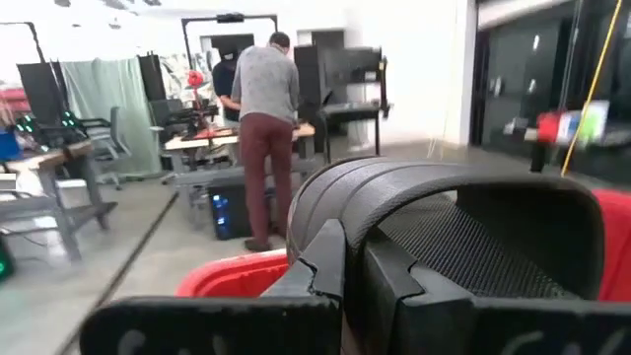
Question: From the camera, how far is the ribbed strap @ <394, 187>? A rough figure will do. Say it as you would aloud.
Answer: Ten centimetres

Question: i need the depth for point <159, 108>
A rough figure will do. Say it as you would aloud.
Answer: Three hundred seventy-seven centimetres

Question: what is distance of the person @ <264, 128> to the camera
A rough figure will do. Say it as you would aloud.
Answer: Two hundred fifty-two centimetres

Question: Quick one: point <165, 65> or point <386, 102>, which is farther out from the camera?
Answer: Point <165, 65>

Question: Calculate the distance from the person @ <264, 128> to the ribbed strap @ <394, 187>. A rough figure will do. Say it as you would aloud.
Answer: Two hundred forty-nine centimetres

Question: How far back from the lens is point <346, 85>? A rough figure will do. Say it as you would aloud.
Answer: Three hundred thirty-one centimetres

